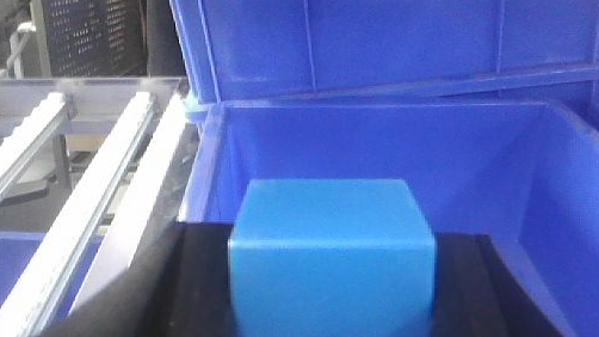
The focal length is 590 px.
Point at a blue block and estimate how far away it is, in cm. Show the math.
Position in the image: (332, 257)
Edges: (233, 298), (431, 298)
Apparent span = 431 − 233 = 198 px
Real span ≈ 3.4 cm
Depth = focal length × real span / apparent span = 590 × 3.4 / 198 = 10.1 cm
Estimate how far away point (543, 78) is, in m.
0.579
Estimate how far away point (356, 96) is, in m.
0.574
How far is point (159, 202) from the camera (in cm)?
64.3
